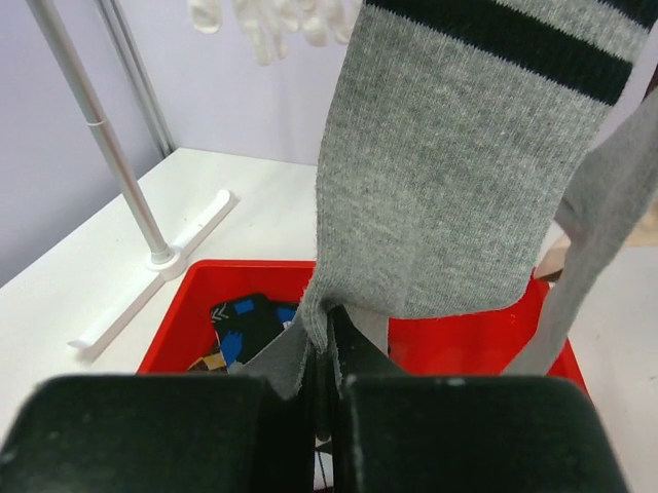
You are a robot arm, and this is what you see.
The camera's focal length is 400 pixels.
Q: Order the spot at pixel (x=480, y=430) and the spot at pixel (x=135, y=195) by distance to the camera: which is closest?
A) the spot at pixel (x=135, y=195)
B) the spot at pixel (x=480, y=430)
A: B
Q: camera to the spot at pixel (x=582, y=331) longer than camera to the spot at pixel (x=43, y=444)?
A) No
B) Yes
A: B
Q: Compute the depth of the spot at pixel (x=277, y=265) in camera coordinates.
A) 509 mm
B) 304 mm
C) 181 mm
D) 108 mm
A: A
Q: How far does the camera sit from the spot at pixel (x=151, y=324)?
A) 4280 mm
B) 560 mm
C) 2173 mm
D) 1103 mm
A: B
